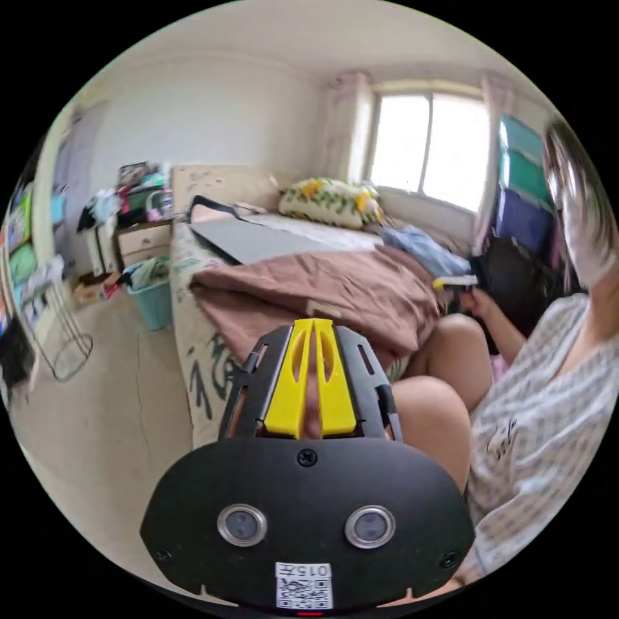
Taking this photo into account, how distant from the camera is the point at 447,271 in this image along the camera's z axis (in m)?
0.613

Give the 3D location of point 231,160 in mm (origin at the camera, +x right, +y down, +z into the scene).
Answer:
(-987, -1903, 1599)

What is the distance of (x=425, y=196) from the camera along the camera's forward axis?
56.76 inches

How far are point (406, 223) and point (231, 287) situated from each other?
1.878 m

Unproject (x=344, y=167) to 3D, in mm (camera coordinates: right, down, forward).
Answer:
(425, -1897, 1855)

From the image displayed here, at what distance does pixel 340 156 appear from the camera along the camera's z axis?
1.816 m

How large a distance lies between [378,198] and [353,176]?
1.933 feet

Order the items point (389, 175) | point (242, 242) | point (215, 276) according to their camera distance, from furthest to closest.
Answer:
1. point (389, 175)
2. point (242, 242)
3. point (215, 276)

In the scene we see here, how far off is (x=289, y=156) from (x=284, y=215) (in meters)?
1.076

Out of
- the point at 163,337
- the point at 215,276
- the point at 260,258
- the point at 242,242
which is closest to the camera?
the point at 215,276

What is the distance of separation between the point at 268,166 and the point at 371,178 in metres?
1.386

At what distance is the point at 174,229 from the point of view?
1054 millimetres

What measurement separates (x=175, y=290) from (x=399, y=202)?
7.195 feet

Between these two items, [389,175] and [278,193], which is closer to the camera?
[389,175]

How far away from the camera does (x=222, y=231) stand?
0.868m

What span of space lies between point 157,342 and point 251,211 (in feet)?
5.289

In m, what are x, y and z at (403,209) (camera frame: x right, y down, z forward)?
(1.013, -1.172, 1.651)

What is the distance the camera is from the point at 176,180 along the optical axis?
1.318 metres

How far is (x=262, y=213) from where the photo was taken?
1.825m

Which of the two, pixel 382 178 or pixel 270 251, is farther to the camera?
pixel 382 178

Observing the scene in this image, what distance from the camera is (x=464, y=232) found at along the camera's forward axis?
1.265 metres

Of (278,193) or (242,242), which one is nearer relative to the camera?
(242,242)

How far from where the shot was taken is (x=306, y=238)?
33.76 inches
